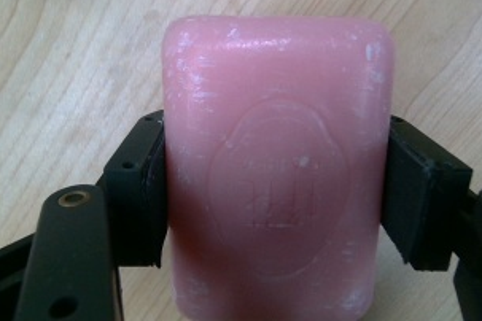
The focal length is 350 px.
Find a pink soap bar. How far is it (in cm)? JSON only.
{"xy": [277, 81], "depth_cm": 6.8}
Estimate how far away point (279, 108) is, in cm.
6.8
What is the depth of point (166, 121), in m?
0.075
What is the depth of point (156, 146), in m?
0.079
